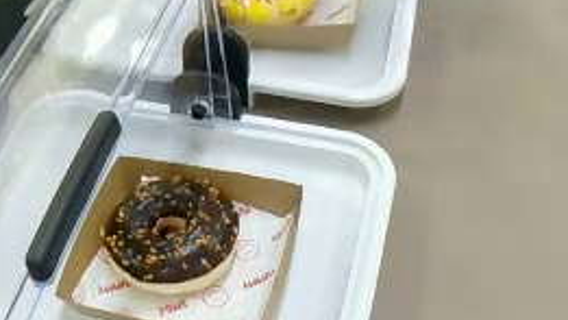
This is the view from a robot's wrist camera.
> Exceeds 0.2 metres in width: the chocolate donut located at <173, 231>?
no
